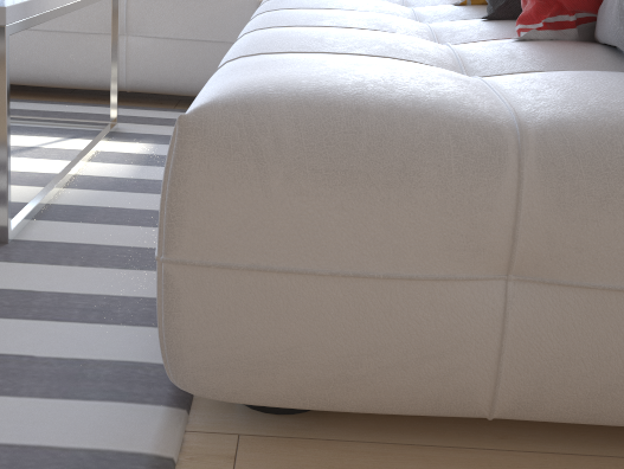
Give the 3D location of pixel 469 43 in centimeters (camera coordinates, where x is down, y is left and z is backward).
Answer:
(-38, -31, -205)

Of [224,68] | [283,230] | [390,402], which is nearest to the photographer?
[283,230]

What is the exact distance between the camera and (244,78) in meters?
1.32

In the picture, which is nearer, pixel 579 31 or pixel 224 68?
pixel 224 68

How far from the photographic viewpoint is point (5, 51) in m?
1.84

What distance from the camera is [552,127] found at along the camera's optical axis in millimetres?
1233

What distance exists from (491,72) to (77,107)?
1.87 meters

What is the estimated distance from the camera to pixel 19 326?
1.58m

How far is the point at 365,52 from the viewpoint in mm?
1678

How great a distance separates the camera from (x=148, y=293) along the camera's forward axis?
1.74 meters

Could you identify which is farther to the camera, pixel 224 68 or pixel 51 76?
pixel 51 76

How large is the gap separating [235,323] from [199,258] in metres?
0.09

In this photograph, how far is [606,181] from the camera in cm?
120

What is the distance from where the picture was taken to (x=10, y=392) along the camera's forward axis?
1368 millimetres

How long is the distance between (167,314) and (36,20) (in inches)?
39.3

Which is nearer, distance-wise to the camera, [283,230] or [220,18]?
[283,230]

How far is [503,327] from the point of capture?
1246 mm

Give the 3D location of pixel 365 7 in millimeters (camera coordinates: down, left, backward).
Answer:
(-544, -128, -2497)

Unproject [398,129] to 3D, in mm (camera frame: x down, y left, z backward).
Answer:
(-121, -100, -1205)

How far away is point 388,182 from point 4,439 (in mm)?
544

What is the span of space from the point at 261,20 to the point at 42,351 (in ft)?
3.12

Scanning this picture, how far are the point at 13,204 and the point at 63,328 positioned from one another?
0.69 m

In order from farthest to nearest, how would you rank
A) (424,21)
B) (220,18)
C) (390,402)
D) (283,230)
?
(220,18) > (424,21) > (390,402) > (283,230)
